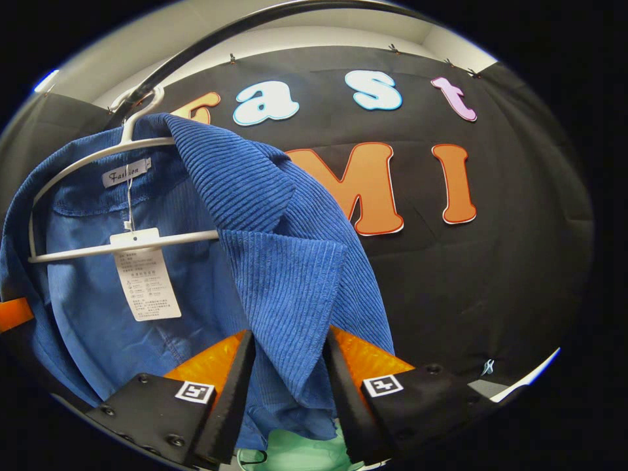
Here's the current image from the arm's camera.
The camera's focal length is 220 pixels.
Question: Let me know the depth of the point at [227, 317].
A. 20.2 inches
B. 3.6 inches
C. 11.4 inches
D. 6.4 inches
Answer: D.

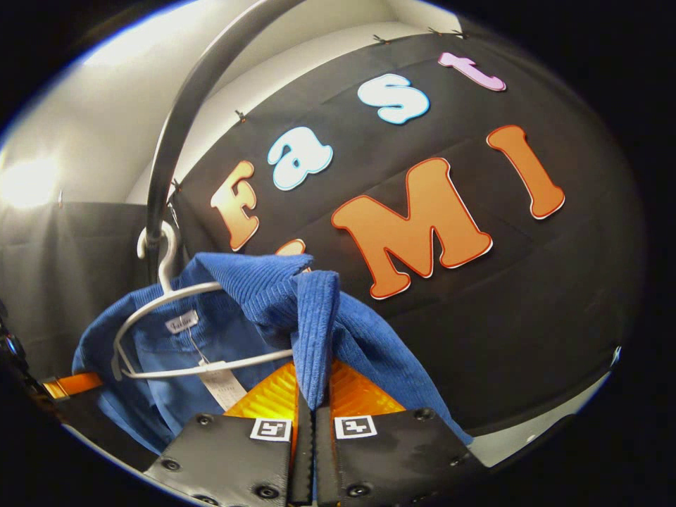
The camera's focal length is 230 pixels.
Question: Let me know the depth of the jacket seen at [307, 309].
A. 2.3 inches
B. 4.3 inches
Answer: B.

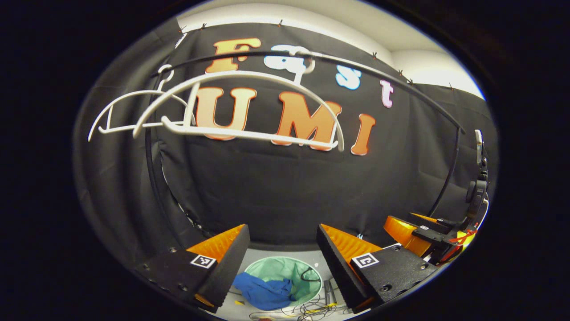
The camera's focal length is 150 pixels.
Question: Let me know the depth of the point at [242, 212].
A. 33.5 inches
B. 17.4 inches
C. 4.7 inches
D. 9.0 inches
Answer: A.

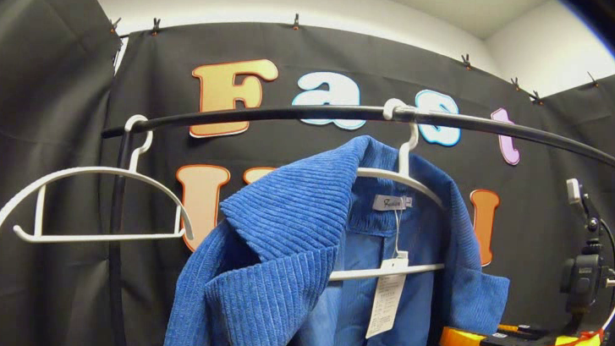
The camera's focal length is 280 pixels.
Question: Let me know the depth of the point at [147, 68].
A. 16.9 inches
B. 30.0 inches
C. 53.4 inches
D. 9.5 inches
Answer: B.

